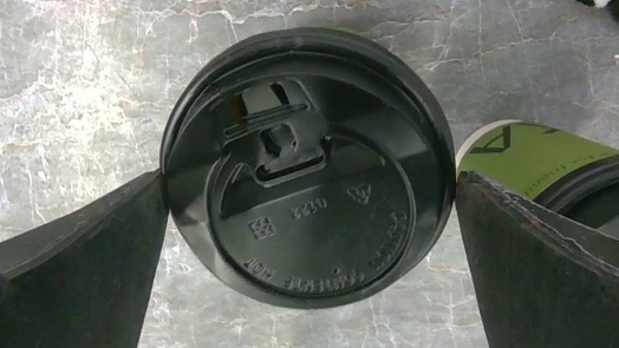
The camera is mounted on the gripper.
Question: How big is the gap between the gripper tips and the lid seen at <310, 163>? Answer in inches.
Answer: Estimated at 0.6 inches.

